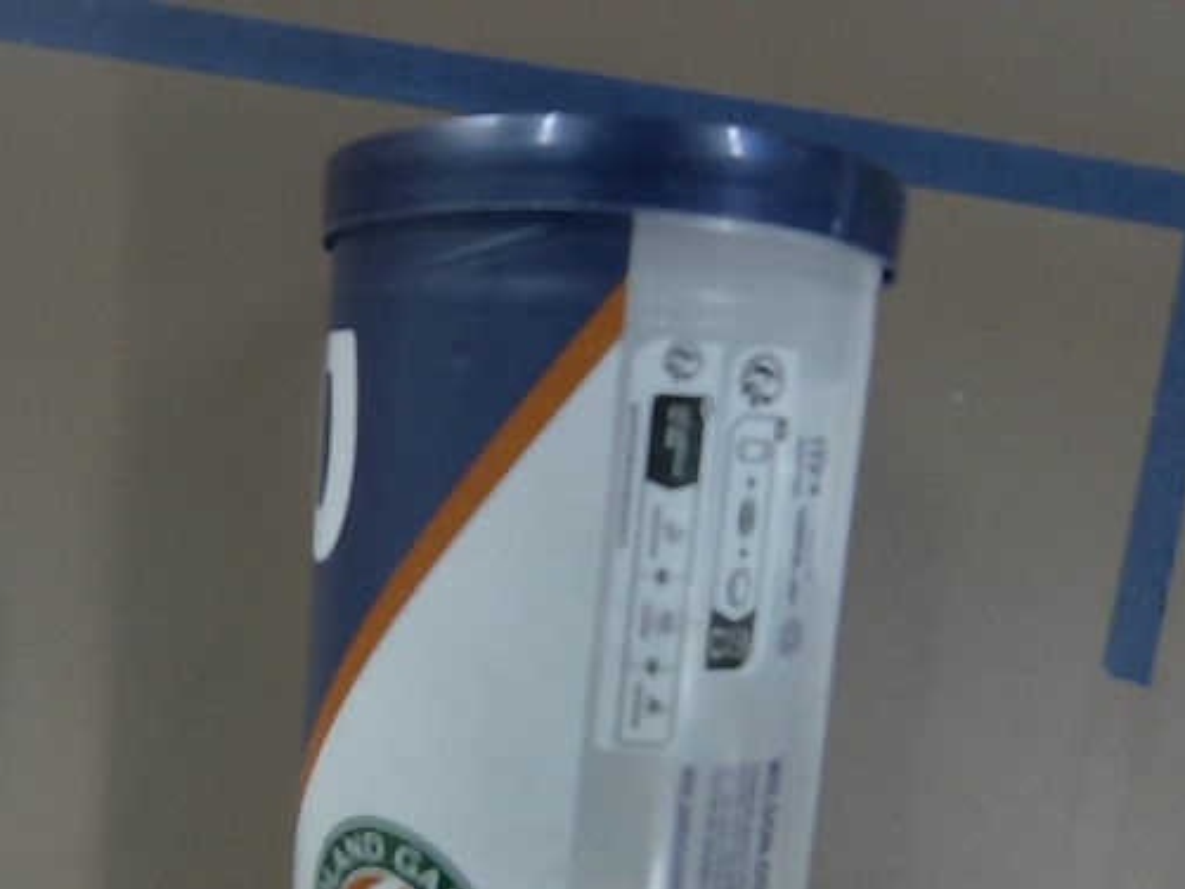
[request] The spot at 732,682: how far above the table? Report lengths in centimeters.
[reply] It's 7.2 centimeters up.
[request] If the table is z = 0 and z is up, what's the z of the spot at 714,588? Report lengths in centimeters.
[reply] It's 7.3 centimeters up.
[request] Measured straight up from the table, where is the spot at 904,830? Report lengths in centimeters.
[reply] It's 0.0 centimeters up.
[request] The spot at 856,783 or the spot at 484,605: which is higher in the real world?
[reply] The spot at 484,605 is higher.
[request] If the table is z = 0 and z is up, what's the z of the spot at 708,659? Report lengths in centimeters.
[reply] It's 7.3 centimeters up.
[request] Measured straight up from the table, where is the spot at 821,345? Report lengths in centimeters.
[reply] It's 6.8 centimeters up.
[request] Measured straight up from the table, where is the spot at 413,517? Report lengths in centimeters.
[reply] Its height is 6.4 centimeters.
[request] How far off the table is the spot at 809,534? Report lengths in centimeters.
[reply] It's 6.7 centimeters up.
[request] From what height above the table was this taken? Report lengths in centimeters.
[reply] The camera is at 19.3 centimeters.
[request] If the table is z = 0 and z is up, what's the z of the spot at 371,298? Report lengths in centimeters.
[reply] It's 5.7 centimeters up.
